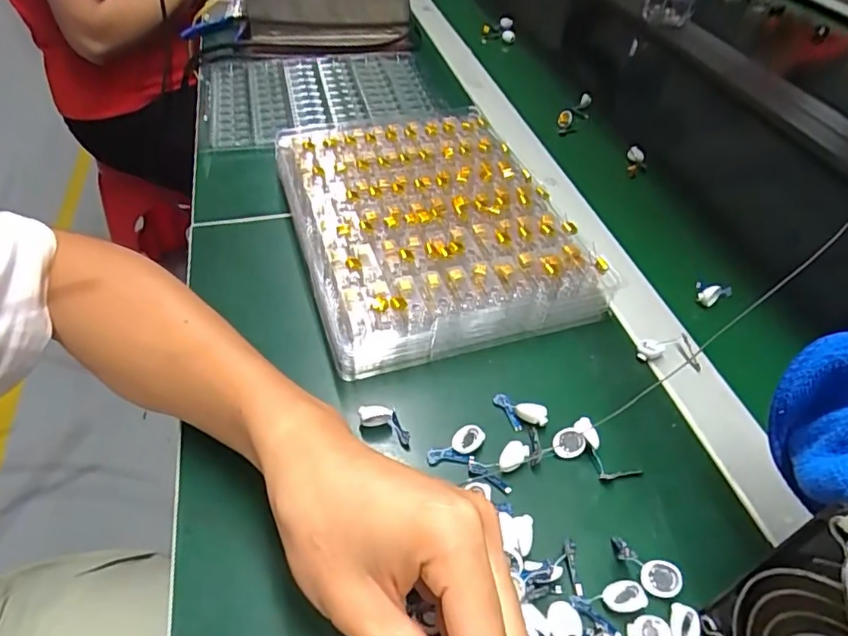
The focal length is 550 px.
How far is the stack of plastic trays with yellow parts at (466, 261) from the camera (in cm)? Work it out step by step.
Edge pixels: (322, 329), (605, 260)
Real size ≈ 22.9 cm
Apparent size = sqrt((605 - 322)^2 + (329 - 260)^2) = 291 px
Depth = focal length * real size / apparent size = 550 * 22.9 / 291 = 43.3 cm
